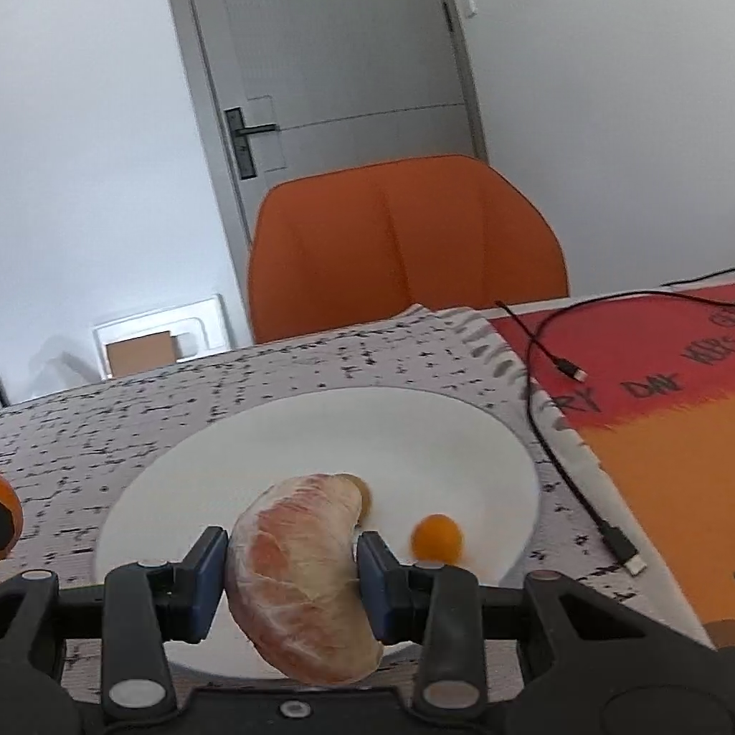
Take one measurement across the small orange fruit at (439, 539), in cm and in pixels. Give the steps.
Actual span ≈ 2.4 cm
Edge pixels: (409, 539), (464, 539)
Apparent span = 464 - 409 = 55 px
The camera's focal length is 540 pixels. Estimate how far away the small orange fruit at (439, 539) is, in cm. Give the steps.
Distance = focal length · actual span / apparent span = 540 · 2.4 / 55 = 23.6 cm
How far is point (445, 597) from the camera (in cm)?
8.2
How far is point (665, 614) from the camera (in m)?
0.16
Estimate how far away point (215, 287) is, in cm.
174.4
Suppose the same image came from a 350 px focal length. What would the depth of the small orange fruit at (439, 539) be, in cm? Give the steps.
Distance = focal length · actual span / apparent span = 350 · 2.4 / 55 = 15.3 cm
